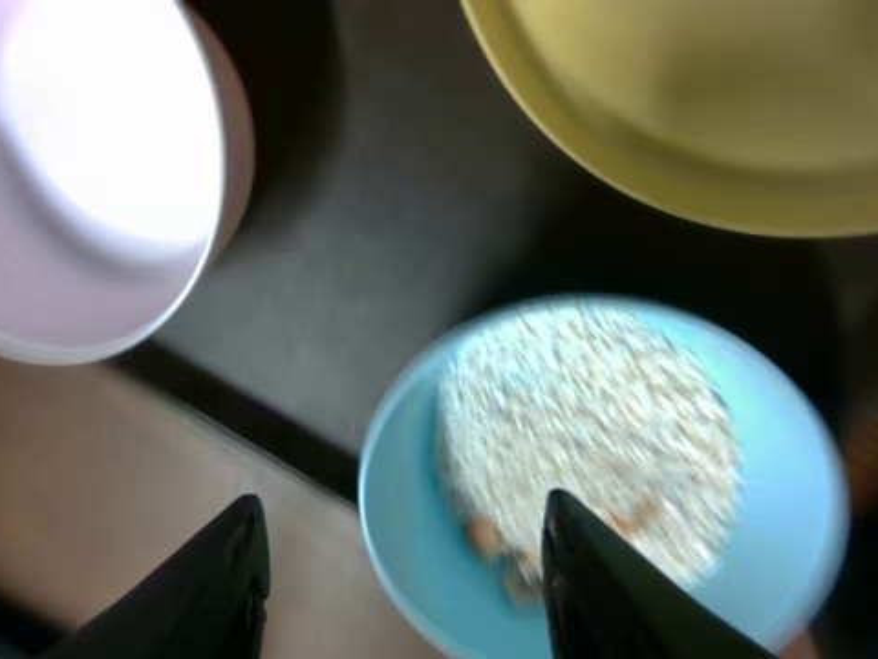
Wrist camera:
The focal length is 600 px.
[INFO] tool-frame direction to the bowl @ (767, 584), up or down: Down.
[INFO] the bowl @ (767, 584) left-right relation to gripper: Right.
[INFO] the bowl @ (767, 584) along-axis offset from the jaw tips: 2.2in.
